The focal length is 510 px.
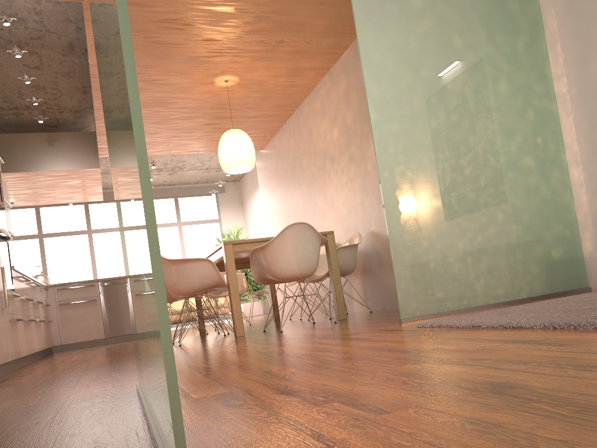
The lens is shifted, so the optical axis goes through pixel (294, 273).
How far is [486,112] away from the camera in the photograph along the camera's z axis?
11.7 feet

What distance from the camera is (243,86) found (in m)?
6.01

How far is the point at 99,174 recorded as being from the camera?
808cm

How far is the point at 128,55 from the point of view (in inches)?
27.6

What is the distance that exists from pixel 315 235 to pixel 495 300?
1534 millimetres

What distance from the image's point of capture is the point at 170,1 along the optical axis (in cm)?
420

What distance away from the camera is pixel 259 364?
7.08ft

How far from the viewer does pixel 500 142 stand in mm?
3575

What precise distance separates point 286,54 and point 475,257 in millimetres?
3218

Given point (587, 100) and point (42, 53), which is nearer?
point (587, 100)

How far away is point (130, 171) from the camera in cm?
85

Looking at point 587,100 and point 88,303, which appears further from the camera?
point 88,303

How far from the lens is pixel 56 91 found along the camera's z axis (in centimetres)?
678

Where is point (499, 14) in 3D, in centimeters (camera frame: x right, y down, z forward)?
(146, -185, 368)

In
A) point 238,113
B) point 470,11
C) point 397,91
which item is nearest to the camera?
point 397,91

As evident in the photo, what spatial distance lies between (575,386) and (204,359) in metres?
2.05

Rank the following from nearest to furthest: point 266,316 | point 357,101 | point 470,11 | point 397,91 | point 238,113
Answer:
point 397,91
point 470,11
point 357,101
point 238,113
point 266,316

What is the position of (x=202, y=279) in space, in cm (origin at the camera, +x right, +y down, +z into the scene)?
(-79, 4, 437)

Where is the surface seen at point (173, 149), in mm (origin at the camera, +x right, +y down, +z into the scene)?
(-1869, -1917, 7935)

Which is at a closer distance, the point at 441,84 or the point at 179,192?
the point at 441,84

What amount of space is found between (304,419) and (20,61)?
6.40m

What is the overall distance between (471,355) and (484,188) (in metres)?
2.22

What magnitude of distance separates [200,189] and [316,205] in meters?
6.56
